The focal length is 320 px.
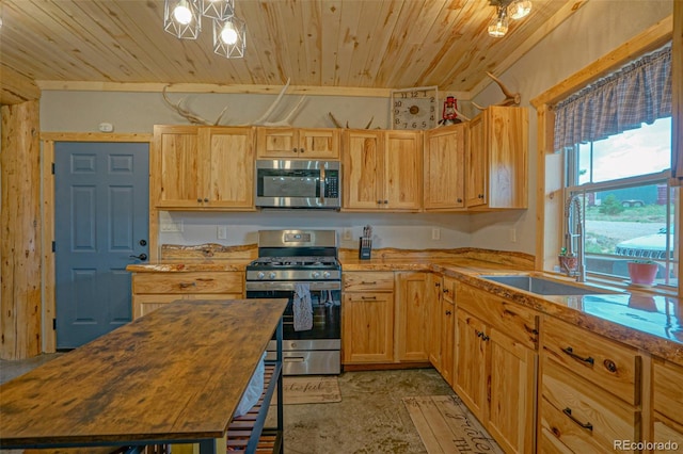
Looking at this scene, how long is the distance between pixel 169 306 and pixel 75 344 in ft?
8.25

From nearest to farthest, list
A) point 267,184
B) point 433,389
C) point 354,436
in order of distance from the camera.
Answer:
point 354,436 < point 433,389 < point 267,184

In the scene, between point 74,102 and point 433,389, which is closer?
point 433,389

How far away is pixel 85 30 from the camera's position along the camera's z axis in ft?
7.73

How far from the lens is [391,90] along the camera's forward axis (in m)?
3.34

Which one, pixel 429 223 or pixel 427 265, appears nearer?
pixel 427 265

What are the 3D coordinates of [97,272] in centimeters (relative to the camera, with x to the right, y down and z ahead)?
(-243, 45, 315)

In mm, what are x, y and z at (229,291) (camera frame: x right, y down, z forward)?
(-965, 559, 2736)

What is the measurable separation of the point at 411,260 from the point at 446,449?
1.81 metres

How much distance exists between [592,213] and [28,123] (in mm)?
4796

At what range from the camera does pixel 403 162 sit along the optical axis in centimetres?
304

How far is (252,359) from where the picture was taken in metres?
0.97

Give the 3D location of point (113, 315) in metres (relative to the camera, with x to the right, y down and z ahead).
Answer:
(-2.28, 0.89, 3.16)

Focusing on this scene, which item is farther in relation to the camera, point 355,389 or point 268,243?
point 268,243

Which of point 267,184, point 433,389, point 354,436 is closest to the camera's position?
point 354,436

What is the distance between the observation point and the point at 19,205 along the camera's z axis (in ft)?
9.82

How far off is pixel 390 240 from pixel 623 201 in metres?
1.95

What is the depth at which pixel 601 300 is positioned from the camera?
4.37 feet

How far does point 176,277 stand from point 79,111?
6.82ft

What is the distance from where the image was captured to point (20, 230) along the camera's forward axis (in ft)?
9.80

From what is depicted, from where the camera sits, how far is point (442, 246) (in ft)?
11.3

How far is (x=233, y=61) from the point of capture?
2795 millimetres

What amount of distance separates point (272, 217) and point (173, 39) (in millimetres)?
1705
